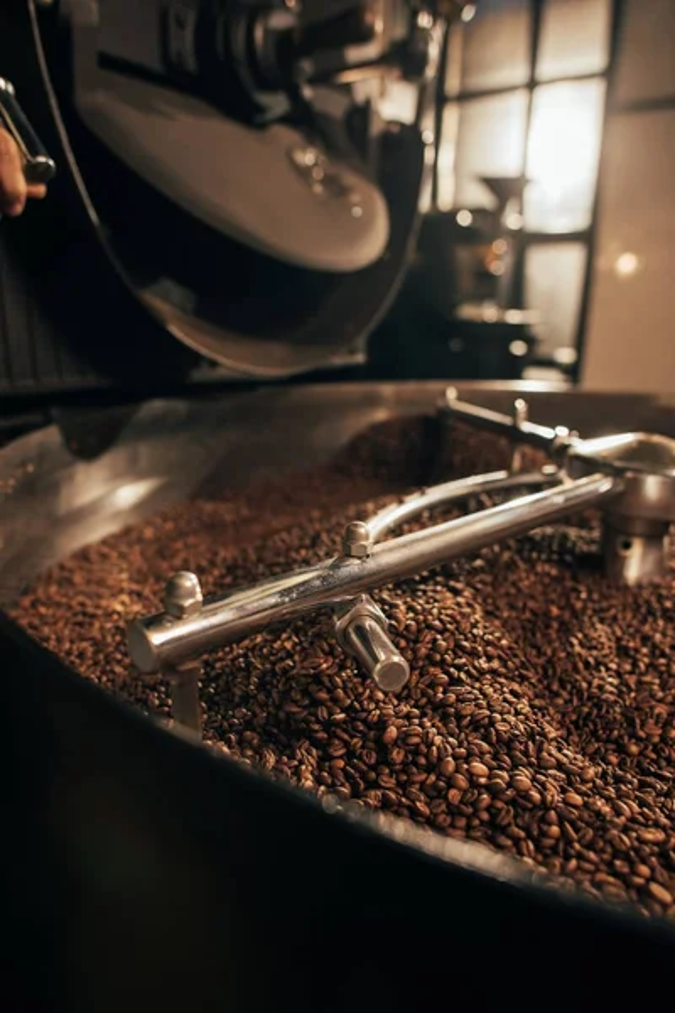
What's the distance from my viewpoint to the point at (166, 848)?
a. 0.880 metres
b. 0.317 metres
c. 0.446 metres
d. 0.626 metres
c
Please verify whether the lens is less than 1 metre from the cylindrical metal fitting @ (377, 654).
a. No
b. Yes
b
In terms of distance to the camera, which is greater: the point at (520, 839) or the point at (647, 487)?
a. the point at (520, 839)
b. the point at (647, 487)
b
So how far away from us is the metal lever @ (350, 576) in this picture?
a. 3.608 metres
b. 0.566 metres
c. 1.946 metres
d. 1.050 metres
b
